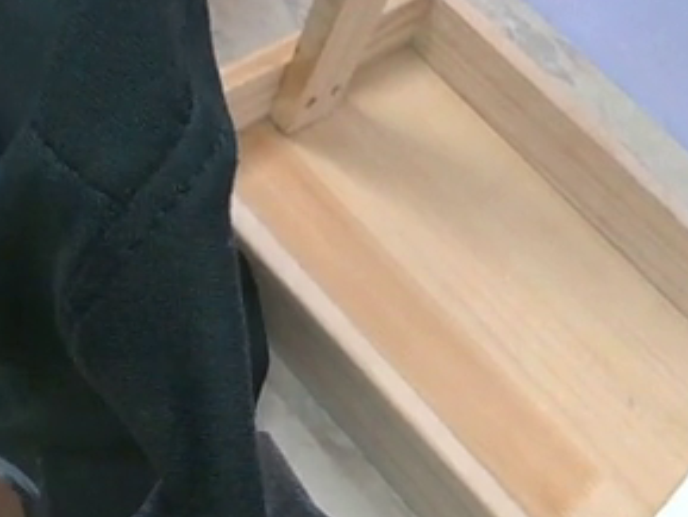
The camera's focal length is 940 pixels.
**Tell me which of the cloth near [148, 241] and the point at [294, 108] sits nearer to the lens.**
The cloth near [148, 241] is in front.

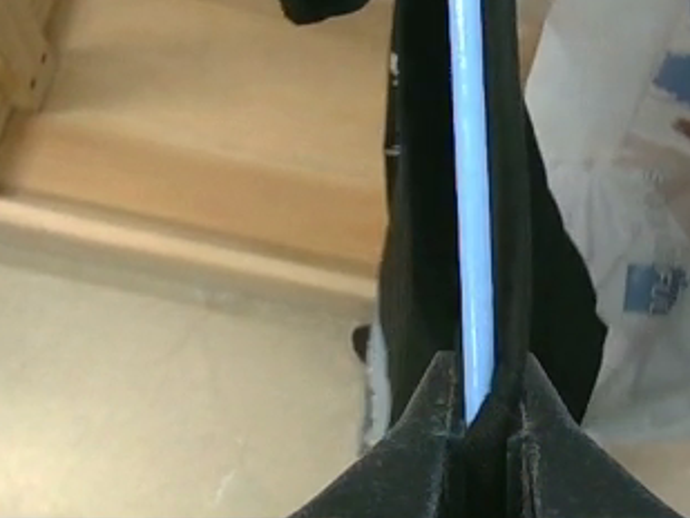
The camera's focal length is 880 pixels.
**Tell me which of the point at [190, 52] and the point at [90, 235] sits nearer to the lens.**
The point at [90, 235] is in front.

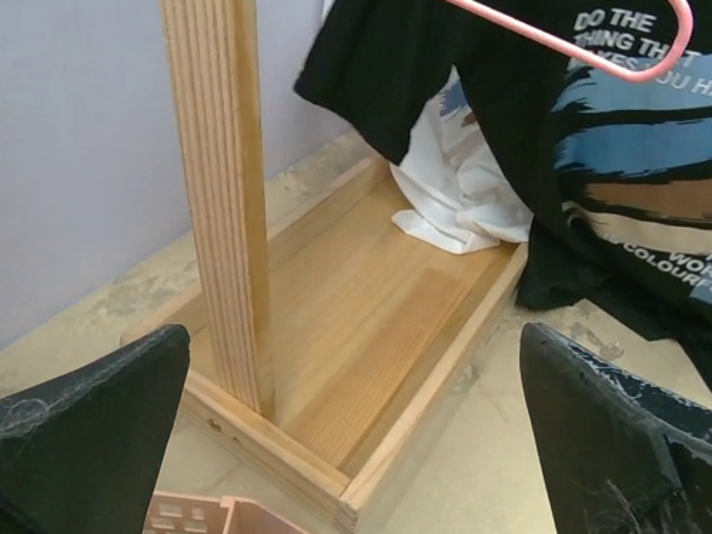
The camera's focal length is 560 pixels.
**Tell me which of the point at [40, 490] and the t-shirt near [692, 110] sits nearer to the lens.**
The point at [40, 490] is in front.

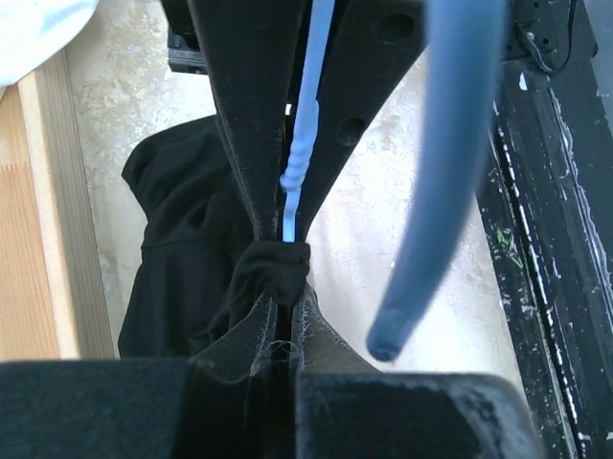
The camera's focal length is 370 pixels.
**Tell me which of the point at [281, 64] and the point at [8, 124] sits nearer to the lens.**
The point at [281, 64] is in front.

